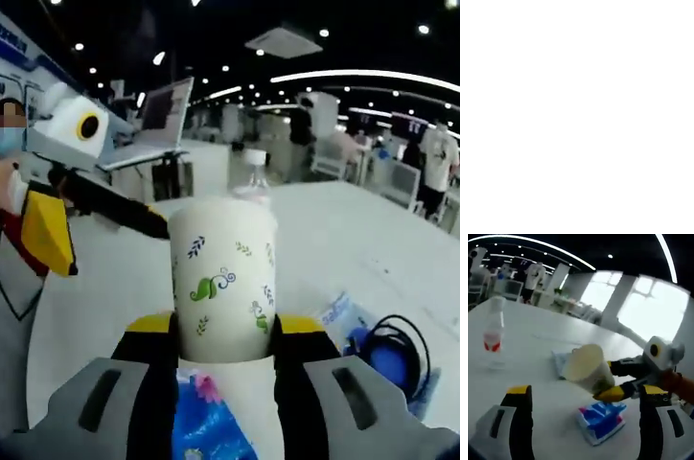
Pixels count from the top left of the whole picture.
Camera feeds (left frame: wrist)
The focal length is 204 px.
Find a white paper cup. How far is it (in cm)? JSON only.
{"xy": [222, 278], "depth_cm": 8.9}
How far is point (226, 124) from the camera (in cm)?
422.2
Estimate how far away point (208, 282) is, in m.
0.089
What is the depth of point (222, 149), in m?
1.940
